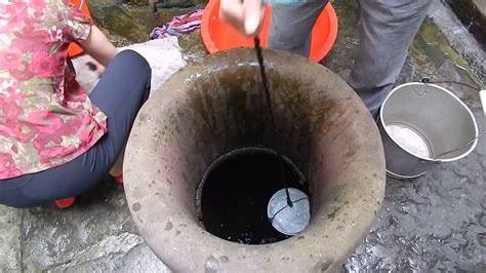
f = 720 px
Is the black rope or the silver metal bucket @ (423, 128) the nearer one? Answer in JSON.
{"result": "black rope"}

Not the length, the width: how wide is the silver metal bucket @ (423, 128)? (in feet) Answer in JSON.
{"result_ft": 1.0}

